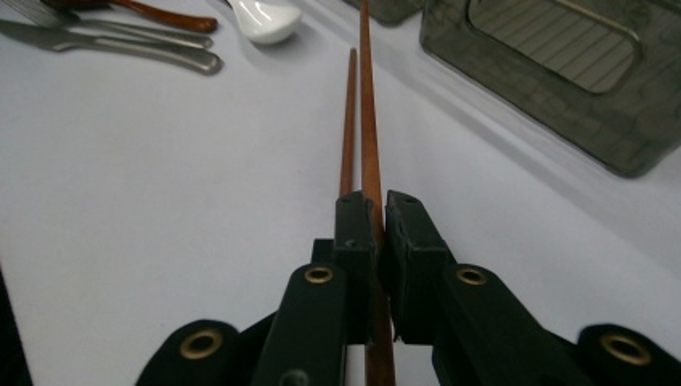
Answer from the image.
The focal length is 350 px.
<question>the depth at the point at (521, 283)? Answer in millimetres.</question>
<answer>148 millimeters.</answer>
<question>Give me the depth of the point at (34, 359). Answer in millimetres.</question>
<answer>149 millimeters.</answer>
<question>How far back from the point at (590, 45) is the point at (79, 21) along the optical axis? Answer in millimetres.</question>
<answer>66 millimeters.</answer>
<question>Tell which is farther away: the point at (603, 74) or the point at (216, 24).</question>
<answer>The point at (216, 24).</answer>
